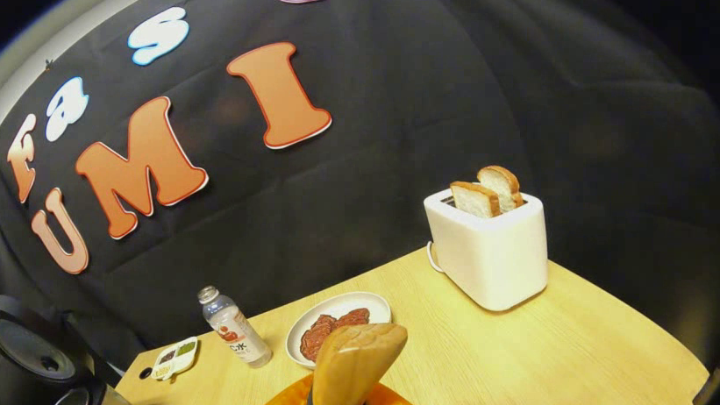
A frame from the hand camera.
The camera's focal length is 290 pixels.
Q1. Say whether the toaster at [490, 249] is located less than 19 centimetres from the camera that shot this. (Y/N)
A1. N

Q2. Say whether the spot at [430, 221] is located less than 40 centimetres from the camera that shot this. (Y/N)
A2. N

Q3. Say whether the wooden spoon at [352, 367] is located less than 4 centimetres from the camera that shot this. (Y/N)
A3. N

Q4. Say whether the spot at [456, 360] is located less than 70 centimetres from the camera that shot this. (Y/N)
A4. Y

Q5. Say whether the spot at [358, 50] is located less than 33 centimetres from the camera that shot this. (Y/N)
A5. N

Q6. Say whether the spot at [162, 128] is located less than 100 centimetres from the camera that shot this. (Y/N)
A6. Y

